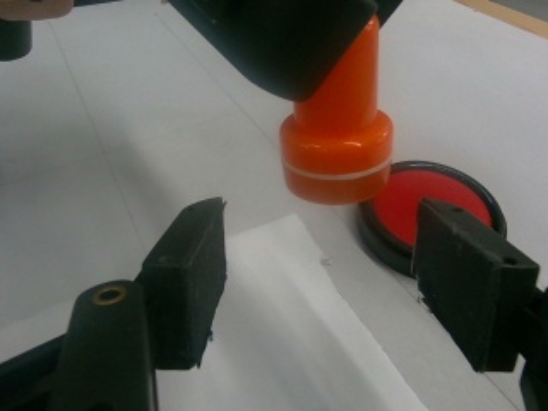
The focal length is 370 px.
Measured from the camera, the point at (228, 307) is 15.5 cm away.
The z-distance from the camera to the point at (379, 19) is 7.8 cm.
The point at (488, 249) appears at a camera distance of 6.9 cm.
